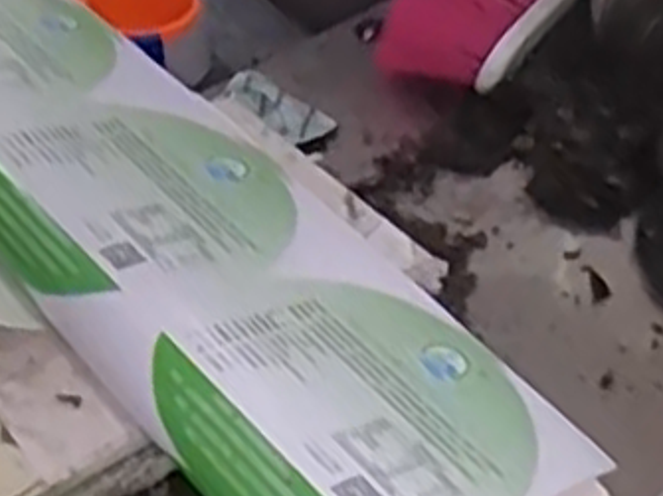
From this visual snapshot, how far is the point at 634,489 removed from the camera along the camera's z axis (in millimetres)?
547

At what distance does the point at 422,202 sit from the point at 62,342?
220mm

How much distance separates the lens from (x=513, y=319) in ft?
2.061

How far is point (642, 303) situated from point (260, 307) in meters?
0.196

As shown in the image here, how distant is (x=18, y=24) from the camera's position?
0.718m

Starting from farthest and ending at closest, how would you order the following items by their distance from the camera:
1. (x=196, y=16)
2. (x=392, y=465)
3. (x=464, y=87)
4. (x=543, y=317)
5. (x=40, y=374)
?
(x=196, y=16) > (x=464, y=87) > (x=543, y=317) > (x=40, y=374) > (x=392, y=465)

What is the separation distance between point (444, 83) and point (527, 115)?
52mm

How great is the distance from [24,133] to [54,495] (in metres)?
0.194

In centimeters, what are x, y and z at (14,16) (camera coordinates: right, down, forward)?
(-17.7, -12.9, 72.6)

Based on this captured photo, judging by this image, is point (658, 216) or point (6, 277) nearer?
point (6, 277)

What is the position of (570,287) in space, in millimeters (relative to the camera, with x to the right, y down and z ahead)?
(118, 20, 646)

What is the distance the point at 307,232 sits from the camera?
2.032 ft

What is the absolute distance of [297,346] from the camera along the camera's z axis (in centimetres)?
54.4

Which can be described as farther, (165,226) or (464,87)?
(464,87)

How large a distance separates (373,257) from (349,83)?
17.4cm

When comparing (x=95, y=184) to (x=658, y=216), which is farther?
(x=658, y=216)

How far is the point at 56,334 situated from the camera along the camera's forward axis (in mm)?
563

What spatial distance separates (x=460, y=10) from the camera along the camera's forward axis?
30.30 inches

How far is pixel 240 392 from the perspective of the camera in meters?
0.510

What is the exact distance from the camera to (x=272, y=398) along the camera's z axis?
1.672ft

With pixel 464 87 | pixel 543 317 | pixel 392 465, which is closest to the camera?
pixel 392 465

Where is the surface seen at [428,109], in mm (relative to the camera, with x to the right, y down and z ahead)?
(55, -78, 745)

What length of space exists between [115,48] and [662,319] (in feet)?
1.060
